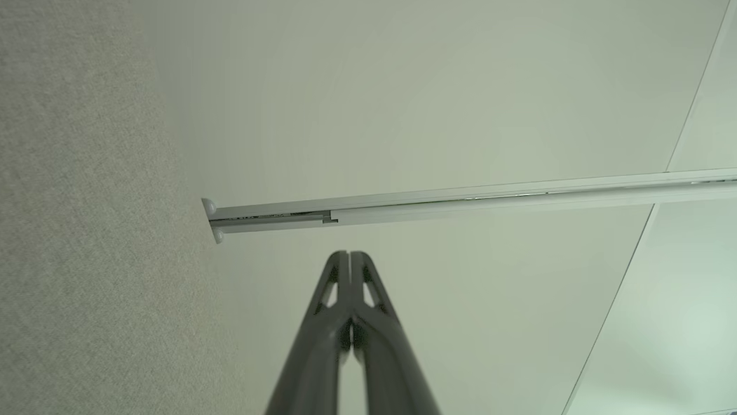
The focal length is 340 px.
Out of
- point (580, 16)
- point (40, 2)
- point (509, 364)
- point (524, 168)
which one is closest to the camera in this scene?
point (40, 2)

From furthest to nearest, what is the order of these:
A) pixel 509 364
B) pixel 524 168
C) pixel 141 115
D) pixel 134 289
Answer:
1. pixel 509 364
2. pixel 524 168
3. pixel 141 115
4. pixel 134 289

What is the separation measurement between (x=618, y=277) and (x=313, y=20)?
0.99 metres

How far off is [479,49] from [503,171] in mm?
255

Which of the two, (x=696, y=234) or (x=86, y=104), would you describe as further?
(x=696, y=234)

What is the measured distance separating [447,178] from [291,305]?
500mm

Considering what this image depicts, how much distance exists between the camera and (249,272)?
0.81 metres

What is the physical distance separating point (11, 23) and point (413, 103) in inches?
23.52

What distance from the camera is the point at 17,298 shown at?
140 mm

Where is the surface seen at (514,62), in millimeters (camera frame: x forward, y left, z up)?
(669, -274, 273)

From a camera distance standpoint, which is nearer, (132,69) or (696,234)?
(132,69)

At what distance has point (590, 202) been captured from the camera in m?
0.78

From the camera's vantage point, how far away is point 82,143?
0.20 meters

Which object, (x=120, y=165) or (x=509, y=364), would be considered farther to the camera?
(x=509, y=364)

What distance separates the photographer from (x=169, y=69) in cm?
61.0

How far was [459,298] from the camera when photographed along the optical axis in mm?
913

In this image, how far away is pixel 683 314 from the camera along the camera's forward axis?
3.320 ft

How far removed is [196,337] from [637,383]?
4.864 ft

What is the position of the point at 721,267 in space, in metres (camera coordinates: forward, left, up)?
(0.940, -0.996, -0.169)

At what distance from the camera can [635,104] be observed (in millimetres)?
723

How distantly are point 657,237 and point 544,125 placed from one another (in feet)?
1.55

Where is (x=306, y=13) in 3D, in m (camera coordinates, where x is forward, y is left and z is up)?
(0.600, 0.105, 0.329)

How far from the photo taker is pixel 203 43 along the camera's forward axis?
60.0 cm
